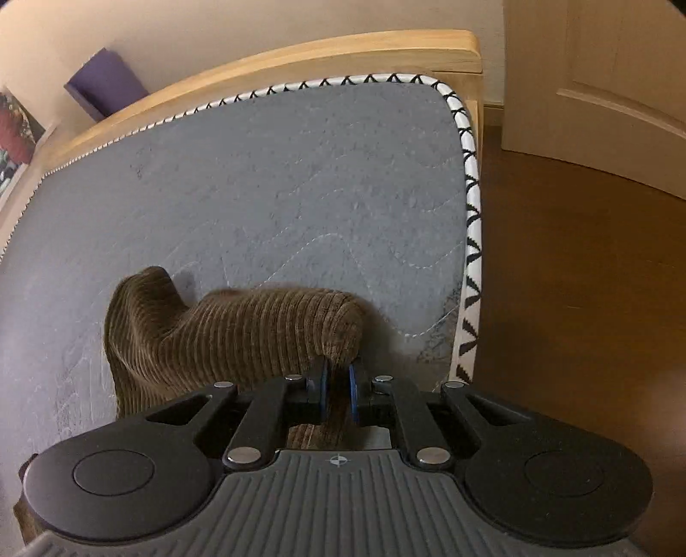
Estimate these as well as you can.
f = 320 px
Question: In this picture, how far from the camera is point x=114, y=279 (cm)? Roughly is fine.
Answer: Maybe 28 centimeters.

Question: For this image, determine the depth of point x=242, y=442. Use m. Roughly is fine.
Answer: About 0.06 meters.

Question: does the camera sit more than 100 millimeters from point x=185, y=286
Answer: yes

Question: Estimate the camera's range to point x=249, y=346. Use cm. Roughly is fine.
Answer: It's 15 centimeters away.

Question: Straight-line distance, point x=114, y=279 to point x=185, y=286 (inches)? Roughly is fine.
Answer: About 5 inches.

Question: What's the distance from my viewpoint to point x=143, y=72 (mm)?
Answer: The camera is 796 millimeters from point x=143, y=72.

